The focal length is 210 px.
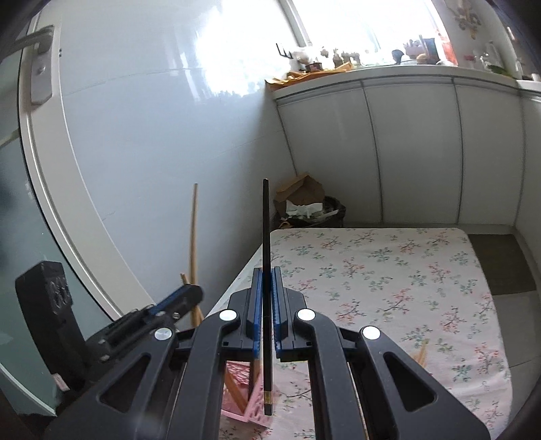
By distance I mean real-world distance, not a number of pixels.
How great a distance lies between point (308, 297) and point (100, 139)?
0.554 m

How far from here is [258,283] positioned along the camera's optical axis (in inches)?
4.01

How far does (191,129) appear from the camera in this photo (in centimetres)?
51.2

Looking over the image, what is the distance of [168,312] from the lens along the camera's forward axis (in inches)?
5.70

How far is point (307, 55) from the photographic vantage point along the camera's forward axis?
1.036 metres

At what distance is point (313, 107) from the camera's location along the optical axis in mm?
776

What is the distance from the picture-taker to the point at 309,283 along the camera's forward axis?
1.417 ft

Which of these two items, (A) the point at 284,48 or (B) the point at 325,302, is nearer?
(B) the point at 325,302

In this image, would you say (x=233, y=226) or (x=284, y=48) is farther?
(x=284, y=48)

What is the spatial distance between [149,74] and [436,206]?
114.9 cm

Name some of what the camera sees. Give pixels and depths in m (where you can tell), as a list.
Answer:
- pink holder (247, 410)
- floral cloth (389, 281): 0.358 m
- black chopstick (266, 237)

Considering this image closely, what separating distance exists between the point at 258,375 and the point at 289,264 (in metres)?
0.322

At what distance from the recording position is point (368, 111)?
668 mm

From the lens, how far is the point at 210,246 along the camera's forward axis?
23.14 inches

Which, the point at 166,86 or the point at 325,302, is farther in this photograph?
the point at 166,86

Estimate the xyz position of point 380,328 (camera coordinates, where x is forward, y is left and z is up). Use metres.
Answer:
(0.281, -0.192, -0.176)

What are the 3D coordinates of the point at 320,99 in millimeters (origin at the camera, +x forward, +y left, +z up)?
(740, -221, 524)

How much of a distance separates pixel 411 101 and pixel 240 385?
97.9cm
